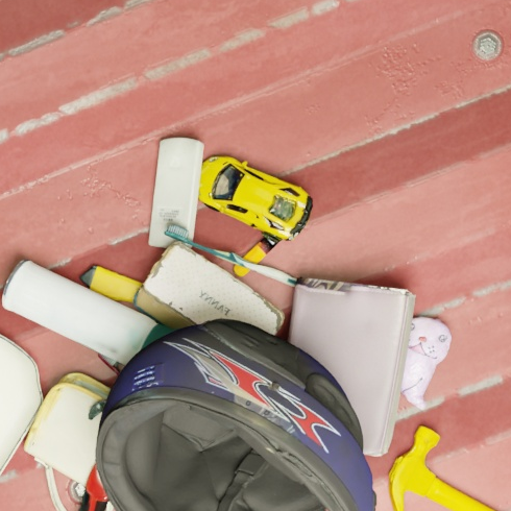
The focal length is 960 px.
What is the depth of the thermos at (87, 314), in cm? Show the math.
Opposite edges: (8, 277), (144, 346)
Physical size across the line of sight ~ 18.4 cm
Apparent size = sqrt((144 - 8)**2 + (346 - 277)**2) = 153 px
Distance from the camera = focal length * physical size / apparent size = 960 * 18.4 / 153 = 115.5 cm
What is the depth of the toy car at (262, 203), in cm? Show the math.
Opposite edges: (201, 173), (307, 221)
Physical size across the line of sight ~ 14.2 cm
Apparent size = sqrt((307 - 201)**2 + (221 - 173)**2) = 116 px
Distance from the camera = focal length * physical size / apparent size = 960 * 14.2 / 116 = 117.5 cm
